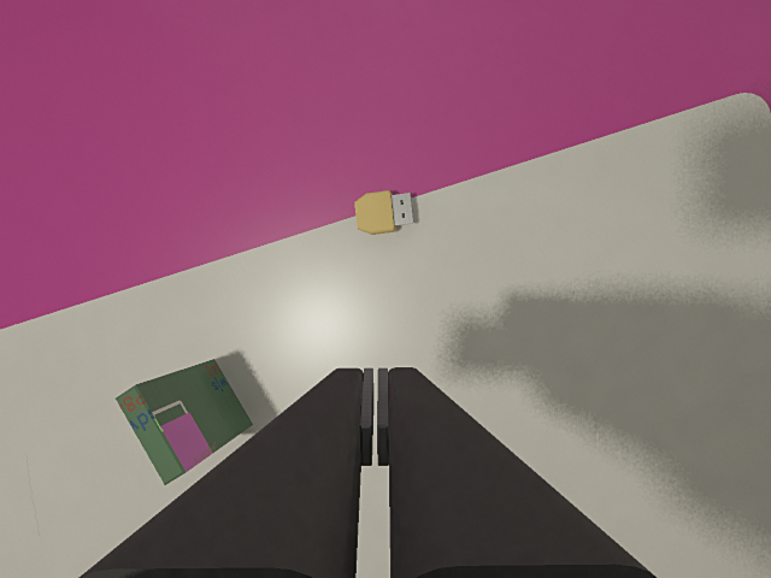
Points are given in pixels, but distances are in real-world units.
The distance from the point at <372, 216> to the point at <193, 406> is 116 mm.
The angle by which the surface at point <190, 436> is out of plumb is 0 deg.
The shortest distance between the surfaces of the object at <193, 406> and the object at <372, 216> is 100 mm.
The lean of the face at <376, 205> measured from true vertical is 90 deg.
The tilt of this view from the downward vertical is 9 deg.
